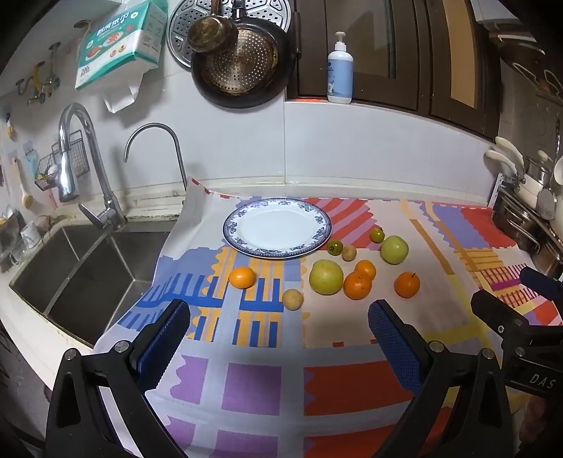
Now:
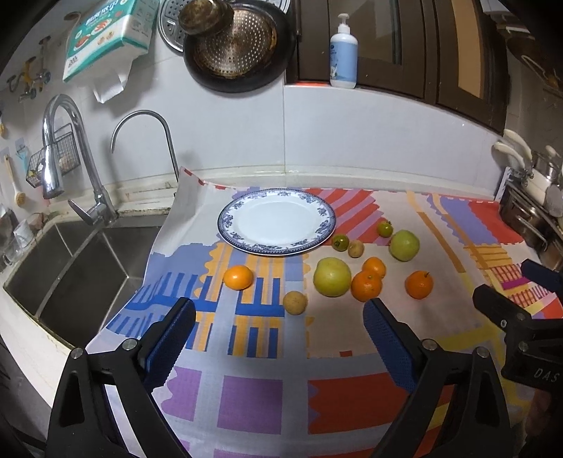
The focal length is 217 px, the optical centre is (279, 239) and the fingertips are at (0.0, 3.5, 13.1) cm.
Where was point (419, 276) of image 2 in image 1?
[407, 276]
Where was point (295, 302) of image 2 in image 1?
[292, 299]
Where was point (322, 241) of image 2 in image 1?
[318, 246]
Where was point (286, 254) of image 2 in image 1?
[285, 257]
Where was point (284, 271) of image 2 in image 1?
[283, 272]
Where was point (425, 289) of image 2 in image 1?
[413, 289]
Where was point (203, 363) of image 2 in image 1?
[210, 352]
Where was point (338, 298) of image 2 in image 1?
[332, 296]
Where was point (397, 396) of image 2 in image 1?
[386, 384]
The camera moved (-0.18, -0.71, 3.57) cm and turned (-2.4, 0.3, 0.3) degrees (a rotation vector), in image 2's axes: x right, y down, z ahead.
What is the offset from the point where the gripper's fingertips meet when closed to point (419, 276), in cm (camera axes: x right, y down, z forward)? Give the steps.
Match in image 1: (407, 276)
Lens distortion: too large to triangulate
Depth by eye ≈ 24.6 cm
Right of the camera ≈ 19.1 cm
Down from the camera ≈ 5.0 cm
From the fingertips = (right, down, depth) - fingertips = (19.1, 5.0, 24.6) - (0.0, 3.5, 13.1) = (19.1, 1.5, 11.5) cm
Is that point where the fingertips would close? no
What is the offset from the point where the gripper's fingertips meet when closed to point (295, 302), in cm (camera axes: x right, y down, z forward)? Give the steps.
Match in image 1: (292, 299)
Lens distortion: small
Corrected for the turn = (292, 299) rotated by (2.4, -0.3, -0.3) degrees = (291, 289)
Parallax in y = 289 - 302 = -13 px
Pixels from centre = 289 - 239 = 50 px
Depth = (focal length * move down - pixels from centre * move ahead) / parallax = (217 * (-0.71) - 50 * 3.57) / (-13) = (-154.07 - 178.5) / (-13) = -332.57 / (-13) = 25.6 cm
Right of the camera ≈ 1.9 cm
Down from the camera ≈ 7.6 cm
From the fingertips = (right, down, depth) - fingertips = (1.9, 7.6, 25.6) - (0.0, 3.5, 13.1) = (1.9, 4.1, 12.5) cm
Is that point where the fingertips would close? no
